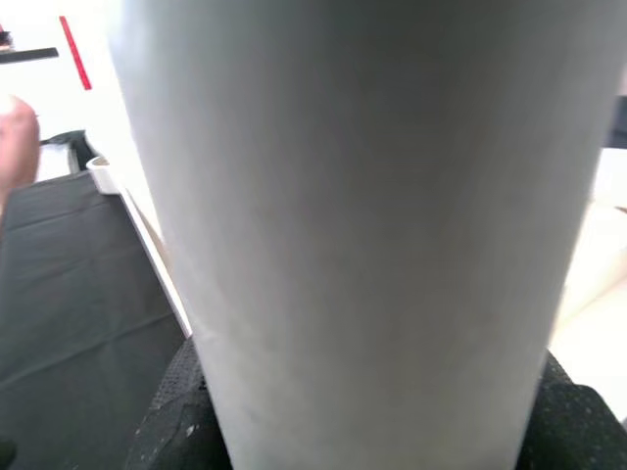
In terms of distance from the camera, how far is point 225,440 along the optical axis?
2.46 inches

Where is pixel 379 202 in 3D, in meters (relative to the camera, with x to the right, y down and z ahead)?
(0.007, -0.003, 0.043)

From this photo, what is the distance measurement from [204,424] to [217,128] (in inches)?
1.82

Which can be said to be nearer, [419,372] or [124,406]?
[419,372]

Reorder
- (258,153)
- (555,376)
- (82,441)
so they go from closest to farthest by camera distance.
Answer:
(258,153) < (555,376) < (82,441)

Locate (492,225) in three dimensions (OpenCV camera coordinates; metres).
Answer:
(0.020, -0.001, 0.045)

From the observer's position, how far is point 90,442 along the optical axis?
213 millimetres

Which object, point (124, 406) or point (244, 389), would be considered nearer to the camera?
point (244, 389)

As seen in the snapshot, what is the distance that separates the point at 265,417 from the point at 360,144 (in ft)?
0.143

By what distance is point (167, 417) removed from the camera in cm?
6.2

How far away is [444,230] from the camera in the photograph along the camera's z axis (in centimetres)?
4.4

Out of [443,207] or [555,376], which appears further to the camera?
[555,376]

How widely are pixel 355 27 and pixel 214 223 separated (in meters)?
0.027

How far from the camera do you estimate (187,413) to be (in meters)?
0.062

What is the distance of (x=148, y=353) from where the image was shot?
0.262 meters

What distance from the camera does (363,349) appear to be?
0.167 feet

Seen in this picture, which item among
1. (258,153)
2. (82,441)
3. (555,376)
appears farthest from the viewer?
(82,441)

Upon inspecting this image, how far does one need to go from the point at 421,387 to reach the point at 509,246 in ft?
0.073

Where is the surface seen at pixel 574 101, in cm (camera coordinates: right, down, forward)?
(2.7, -1.4, 4.1)

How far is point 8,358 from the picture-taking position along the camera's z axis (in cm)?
27.6

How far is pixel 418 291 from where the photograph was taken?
0.047m
